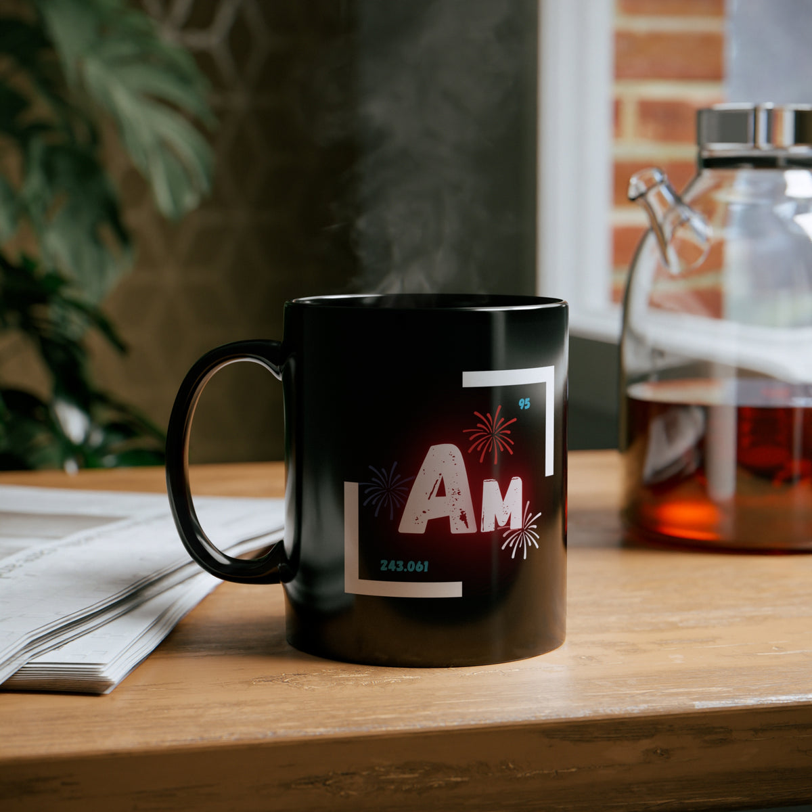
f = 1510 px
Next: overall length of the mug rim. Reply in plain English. The estimate for the length of the mug rim is 86 mm.
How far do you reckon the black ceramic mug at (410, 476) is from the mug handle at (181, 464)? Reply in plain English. Between the black ceramic mug at (410, 476) and the mug handle at (181, 464), the distance is 70 mm.
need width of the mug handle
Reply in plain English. A gripper closing on the mug handle needs an opening of about 39 mm.
